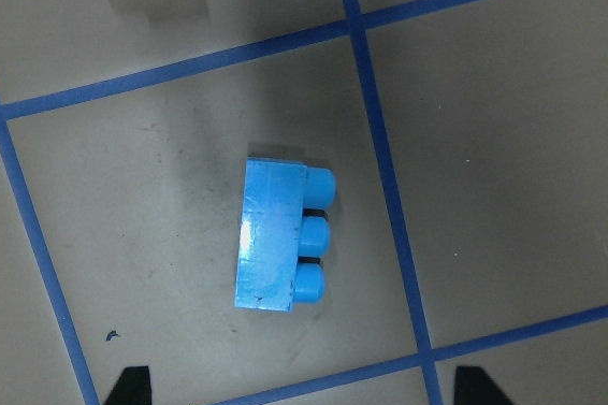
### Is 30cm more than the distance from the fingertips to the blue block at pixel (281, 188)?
yes

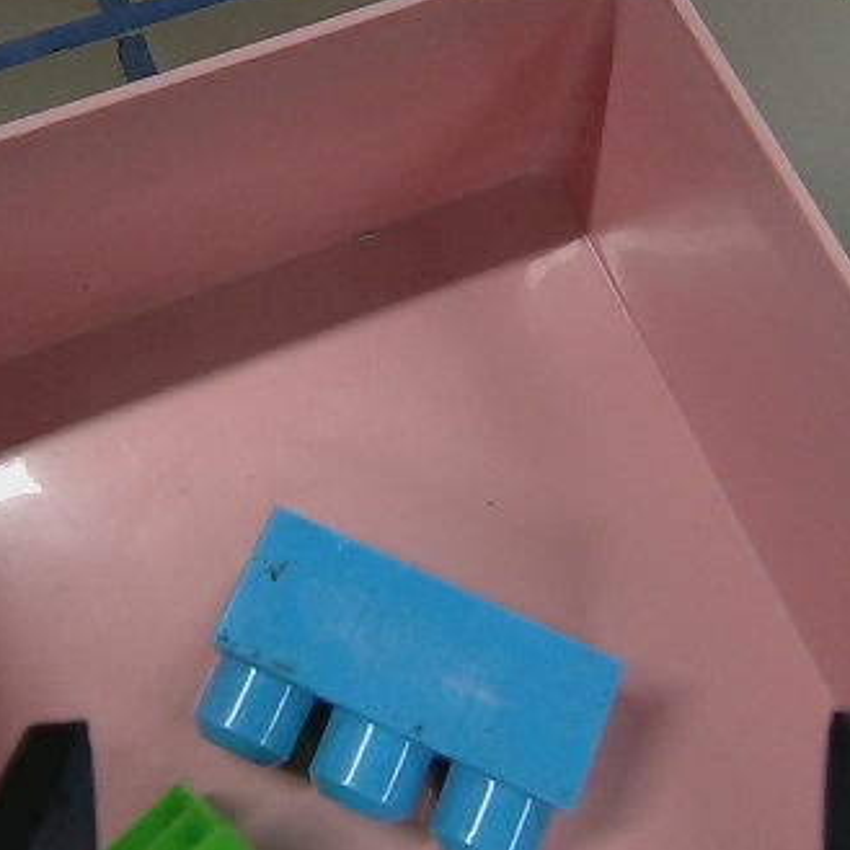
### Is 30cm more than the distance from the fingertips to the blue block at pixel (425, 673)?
yes

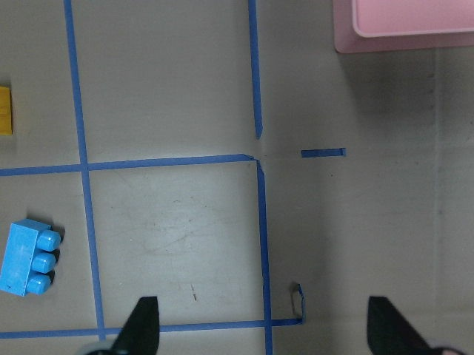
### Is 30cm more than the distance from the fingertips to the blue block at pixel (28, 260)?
no

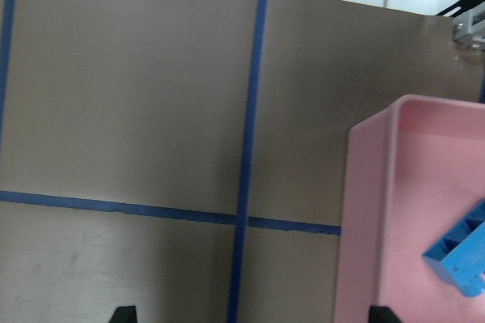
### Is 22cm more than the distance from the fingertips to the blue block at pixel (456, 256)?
no

